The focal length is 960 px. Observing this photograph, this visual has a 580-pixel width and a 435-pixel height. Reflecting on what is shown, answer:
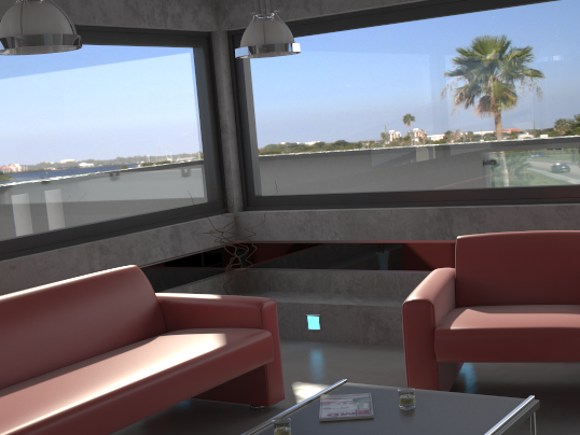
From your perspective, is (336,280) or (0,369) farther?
(336,280)

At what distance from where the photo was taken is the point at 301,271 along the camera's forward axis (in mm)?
7741

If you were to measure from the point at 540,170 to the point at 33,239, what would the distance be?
11.5 feet

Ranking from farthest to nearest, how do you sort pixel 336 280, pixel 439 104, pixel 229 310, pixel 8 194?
1. pixel 336 280
2. pixel 439 104
3. pixel 8 194
4. pixel 229 310

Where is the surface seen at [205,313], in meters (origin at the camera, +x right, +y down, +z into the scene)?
(-0.51, 0.58, 5.72)

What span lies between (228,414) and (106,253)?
1.71m

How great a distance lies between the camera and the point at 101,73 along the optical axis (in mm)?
6953

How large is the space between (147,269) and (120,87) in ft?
4.46

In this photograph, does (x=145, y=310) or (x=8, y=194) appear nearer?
(x=145, y=310)

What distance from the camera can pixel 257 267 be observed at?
7.98 metres

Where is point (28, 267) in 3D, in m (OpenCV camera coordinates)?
(-1.68, 0.32, 6.14)

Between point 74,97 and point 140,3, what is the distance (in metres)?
0.91

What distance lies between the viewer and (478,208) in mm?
6846

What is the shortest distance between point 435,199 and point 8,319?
3.43m

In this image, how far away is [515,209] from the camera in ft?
22.0

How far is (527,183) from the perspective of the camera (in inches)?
269

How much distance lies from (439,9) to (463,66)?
0.44 meters

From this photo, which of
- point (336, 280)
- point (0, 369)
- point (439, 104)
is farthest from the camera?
point (336, 280)

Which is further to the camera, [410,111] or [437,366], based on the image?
[410,111]

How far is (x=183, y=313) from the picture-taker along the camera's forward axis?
19.1ft

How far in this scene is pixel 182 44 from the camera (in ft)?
25.1

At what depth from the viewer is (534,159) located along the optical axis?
6.77 m

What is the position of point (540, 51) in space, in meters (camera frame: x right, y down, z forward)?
(1.73, -1.15, 6.66)
